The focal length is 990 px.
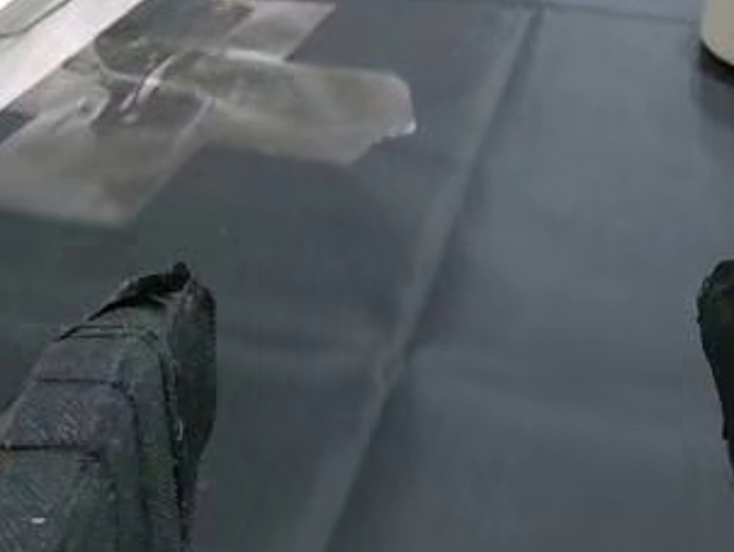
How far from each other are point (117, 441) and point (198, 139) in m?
0.215

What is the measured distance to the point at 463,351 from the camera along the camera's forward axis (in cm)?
20.7

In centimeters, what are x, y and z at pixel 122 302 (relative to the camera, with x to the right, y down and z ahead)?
(-2.3, 0.2, 9.3)

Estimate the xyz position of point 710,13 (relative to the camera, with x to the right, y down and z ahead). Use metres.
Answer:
(0.111, -0.084, 0.312)

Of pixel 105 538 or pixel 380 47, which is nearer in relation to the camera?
pixel 105 538

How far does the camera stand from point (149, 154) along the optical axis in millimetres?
275

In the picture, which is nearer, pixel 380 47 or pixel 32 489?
pixel 32 489

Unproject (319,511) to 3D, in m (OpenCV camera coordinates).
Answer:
(-0.008, 0.041, 0.176)

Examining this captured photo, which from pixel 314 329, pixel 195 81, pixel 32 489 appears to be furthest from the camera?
pixel 195 81

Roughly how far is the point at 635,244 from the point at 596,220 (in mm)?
12

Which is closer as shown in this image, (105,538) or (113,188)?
(105,538)

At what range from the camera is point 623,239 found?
0.777 ft

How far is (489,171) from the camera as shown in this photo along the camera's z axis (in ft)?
0.857

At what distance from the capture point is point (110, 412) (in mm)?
74

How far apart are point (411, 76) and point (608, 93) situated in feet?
0.198

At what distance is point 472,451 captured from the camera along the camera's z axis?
186mm

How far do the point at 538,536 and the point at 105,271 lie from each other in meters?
0.118

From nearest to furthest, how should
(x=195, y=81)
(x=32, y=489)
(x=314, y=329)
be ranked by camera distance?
(x=32, y=489) → (x=314, y=329) → (x=195, y=81)

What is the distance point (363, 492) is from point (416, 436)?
0.053ft

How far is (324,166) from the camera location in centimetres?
26.6

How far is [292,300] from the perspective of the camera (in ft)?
0.728

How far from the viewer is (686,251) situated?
0.233 metres

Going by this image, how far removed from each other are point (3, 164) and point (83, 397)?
21.6cm
